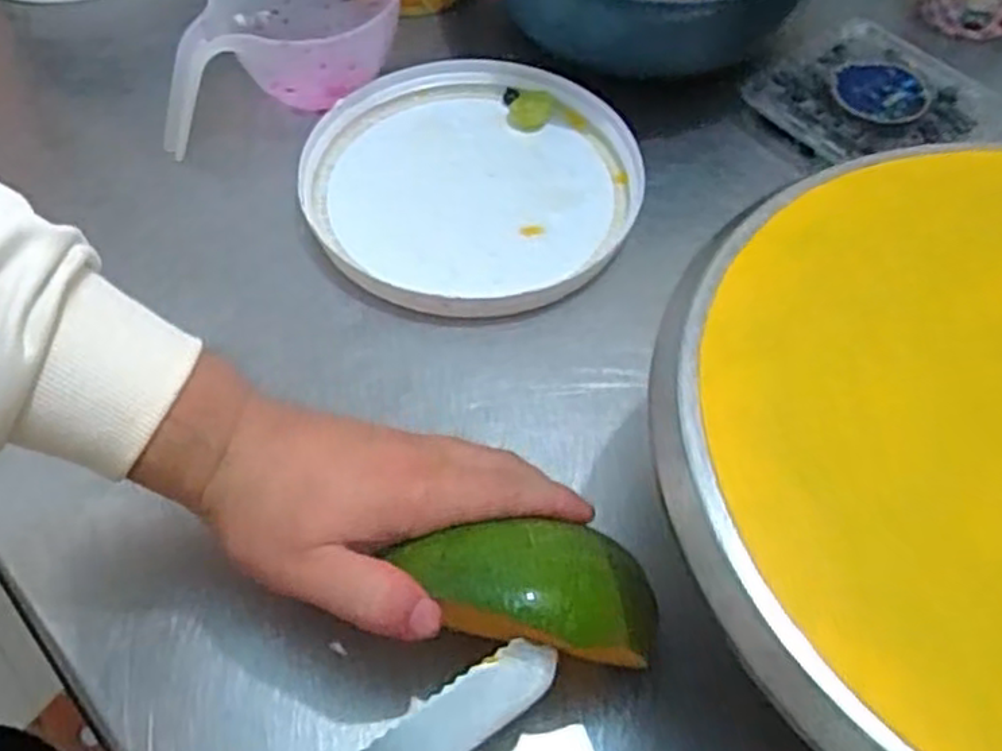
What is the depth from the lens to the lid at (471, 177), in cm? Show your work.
Edges: (297, 188), (646, 188)
True size across the line of sight ≈ 21.5 cm
Apparent size = 646 - 297 = 349 px
Focal length ≈ 870 px
Distance from the camera = focal length × true size / apparent size = 870 × 21.5 / 349 = 53.6 cm
